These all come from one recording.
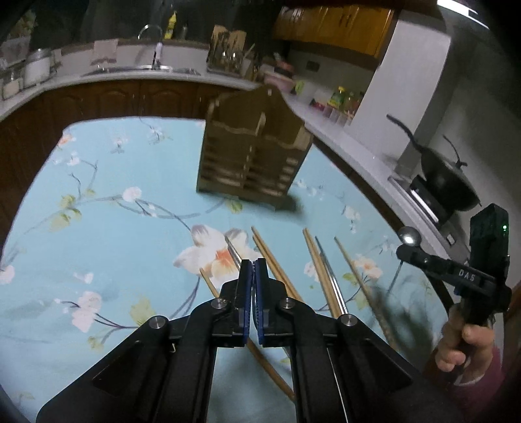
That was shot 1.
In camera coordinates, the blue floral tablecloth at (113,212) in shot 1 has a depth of 23 centimetres.
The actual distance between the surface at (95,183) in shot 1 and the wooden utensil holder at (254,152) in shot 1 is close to 26 centimetres.
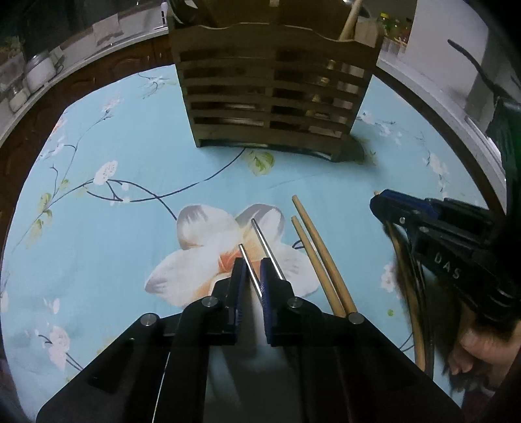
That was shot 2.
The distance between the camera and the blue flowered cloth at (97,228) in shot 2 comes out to 14 centimetres.
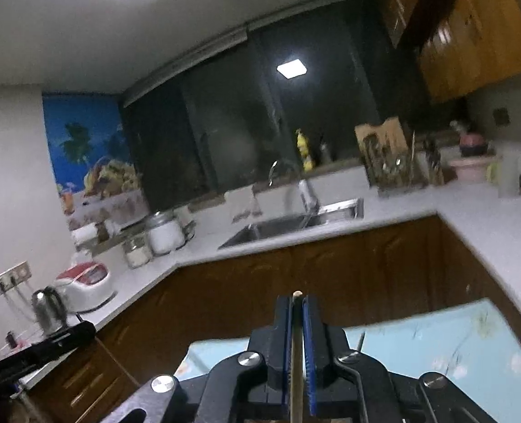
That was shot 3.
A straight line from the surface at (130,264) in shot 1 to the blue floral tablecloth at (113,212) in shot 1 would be 9 centimetres long.
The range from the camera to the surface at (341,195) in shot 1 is 46 centimetres.
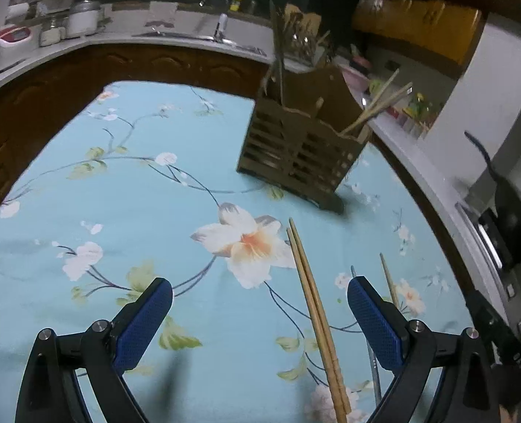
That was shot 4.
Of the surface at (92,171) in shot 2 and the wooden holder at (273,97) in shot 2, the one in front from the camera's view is the wooden holder at (273,97) in shot 2.
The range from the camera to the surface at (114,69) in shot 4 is 92 centimetres.
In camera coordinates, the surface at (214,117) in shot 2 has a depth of 16 centimetres.
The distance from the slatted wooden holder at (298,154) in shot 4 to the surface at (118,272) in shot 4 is 25 centimetres.
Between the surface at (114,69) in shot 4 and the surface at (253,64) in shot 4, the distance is 82 centimetres.
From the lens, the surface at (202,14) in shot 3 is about 153 centimetres away.
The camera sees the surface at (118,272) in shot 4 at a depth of 17 centimetres.
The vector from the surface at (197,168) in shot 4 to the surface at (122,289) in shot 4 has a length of 19 centimetres.
